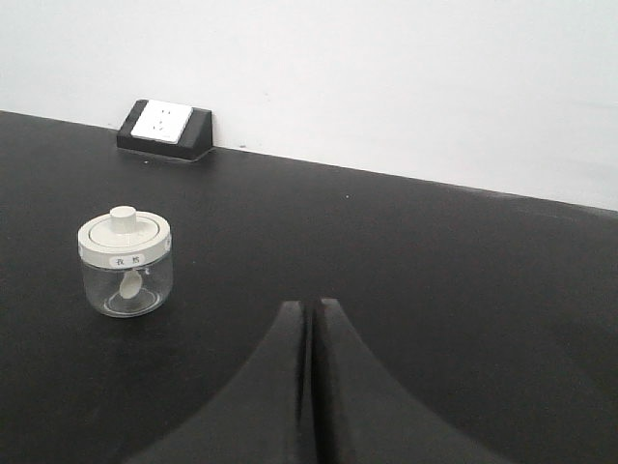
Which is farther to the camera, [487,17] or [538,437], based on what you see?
[487,17]

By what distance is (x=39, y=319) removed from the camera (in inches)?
17.38

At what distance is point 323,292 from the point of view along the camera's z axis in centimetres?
51.6

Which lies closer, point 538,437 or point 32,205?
point 538,437

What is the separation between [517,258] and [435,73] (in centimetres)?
31.8

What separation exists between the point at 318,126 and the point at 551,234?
1.343 ft

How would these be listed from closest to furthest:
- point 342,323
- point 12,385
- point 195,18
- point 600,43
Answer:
point 342,323 → point 12,385 → point 600,43 → point 195,18

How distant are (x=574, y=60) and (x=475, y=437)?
1.909 ft

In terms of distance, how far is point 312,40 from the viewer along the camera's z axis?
773 millimetres

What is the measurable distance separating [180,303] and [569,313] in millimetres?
416

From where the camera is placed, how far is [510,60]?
0.722 metres

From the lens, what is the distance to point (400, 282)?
1.792 ft

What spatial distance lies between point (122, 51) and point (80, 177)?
0.276 m

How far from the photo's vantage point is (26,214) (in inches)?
24.09

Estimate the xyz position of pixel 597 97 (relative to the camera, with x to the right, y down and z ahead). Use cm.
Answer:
(42.4, -18.0, 72.2)

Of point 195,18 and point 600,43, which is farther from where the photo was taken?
point 195,18

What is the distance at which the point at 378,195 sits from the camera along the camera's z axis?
757 millimetres

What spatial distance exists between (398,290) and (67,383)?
0.333 m

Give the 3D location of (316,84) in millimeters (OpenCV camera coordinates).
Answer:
(3, -224, 805)

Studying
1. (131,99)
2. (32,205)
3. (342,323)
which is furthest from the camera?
(131,99)

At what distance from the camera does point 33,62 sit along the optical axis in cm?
90.8

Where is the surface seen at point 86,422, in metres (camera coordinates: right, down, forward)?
(-0.167, 0.151, 0.348)

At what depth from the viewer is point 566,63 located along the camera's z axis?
27.90 inches
